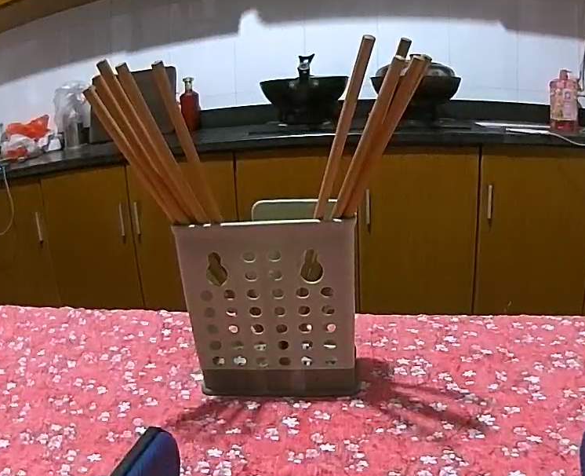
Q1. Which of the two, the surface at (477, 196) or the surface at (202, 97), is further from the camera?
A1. the surface at (202, 97)

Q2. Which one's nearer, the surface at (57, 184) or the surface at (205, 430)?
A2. the surface at (205, 430)

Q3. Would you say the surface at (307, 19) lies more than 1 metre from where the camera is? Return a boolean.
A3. true

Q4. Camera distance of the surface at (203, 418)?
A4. 0.35 metres

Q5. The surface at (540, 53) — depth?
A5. 1.76 metres

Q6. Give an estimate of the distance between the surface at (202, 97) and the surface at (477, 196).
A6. 1.22 metres

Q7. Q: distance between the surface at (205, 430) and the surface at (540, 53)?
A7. 2.03 metres

